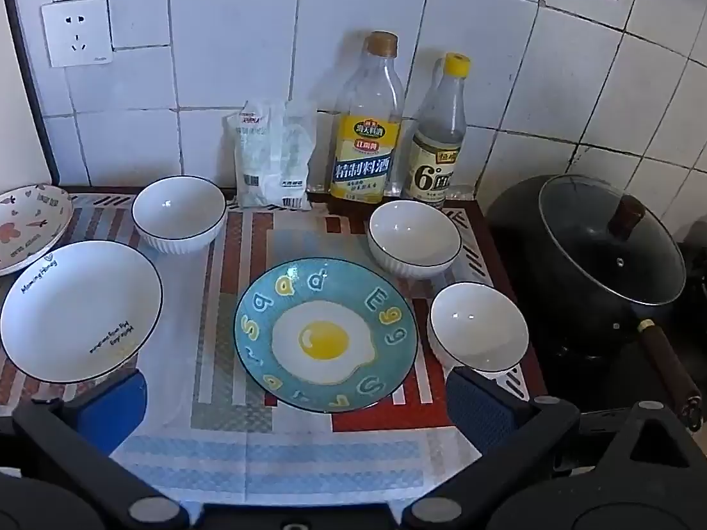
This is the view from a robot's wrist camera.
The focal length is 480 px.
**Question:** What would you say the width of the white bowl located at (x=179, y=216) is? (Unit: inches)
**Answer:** 4.6

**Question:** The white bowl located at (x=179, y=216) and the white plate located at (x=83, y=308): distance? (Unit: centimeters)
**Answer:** 17.5

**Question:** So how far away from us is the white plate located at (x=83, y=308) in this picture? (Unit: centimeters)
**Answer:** 53.0

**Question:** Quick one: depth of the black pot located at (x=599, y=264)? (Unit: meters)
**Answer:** 0.516

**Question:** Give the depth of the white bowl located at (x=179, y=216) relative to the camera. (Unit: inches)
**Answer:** 24.1

